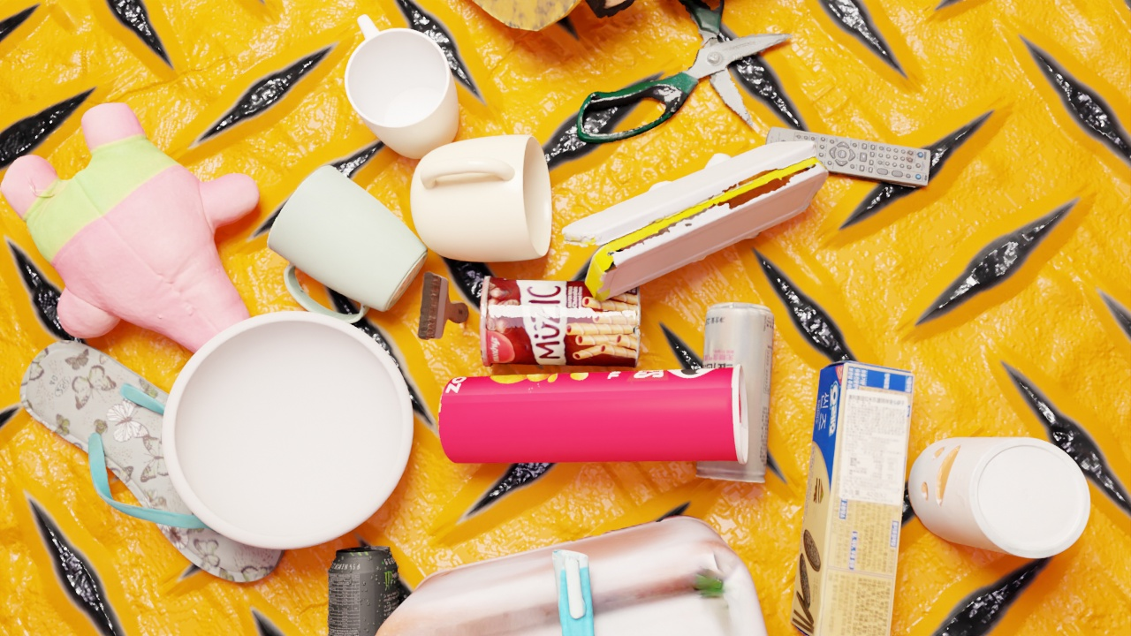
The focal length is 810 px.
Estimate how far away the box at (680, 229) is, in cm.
60.9
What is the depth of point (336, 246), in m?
0.61
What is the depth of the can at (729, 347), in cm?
63.3
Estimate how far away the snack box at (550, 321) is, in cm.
63.7
